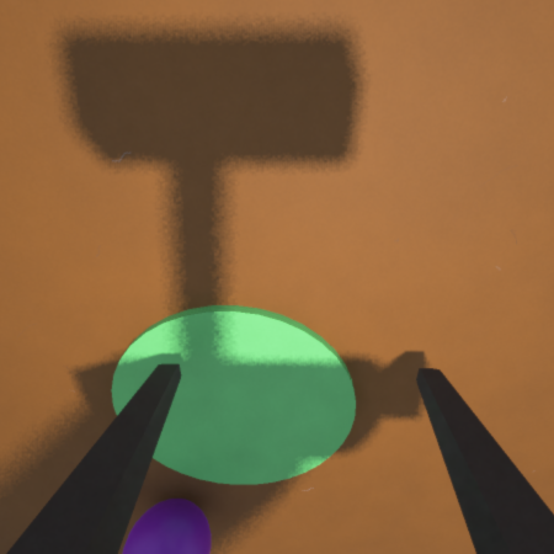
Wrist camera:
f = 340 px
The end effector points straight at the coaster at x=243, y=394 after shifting 23 mm left and 19 mm down.
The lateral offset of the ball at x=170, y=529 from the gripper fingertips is 57 mm left.
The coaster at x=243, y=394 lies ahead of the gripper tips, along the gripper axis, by 6 mm.
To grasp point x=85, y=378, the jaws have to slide left.
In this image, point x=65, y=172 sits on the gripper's left.
